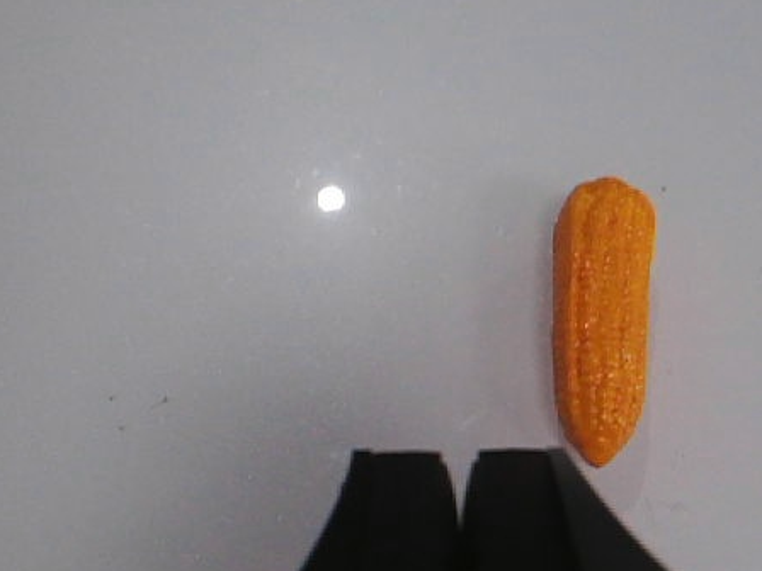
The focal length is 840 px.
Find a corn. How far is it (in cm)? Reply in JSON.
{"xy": [606, 230], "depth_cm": 38.0}
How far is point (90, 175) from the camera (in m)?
0.43
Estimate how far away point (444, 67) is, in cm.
47.1
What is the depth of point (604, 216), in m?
0.38
